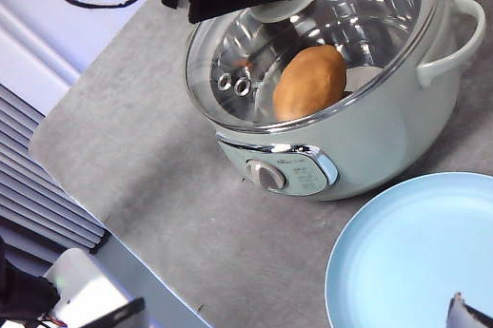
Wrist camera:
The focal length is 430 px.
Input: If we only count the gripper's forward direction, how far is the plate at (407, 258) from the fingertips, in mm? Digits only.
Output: 236
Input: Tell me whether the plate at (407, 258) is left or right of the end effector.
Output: right
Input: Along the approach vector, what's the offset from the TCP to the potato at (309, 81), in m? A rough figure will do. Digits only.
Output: 0.30
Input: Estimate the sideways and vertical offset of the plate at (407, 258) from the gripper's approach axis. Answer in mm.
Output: right 98, down 94
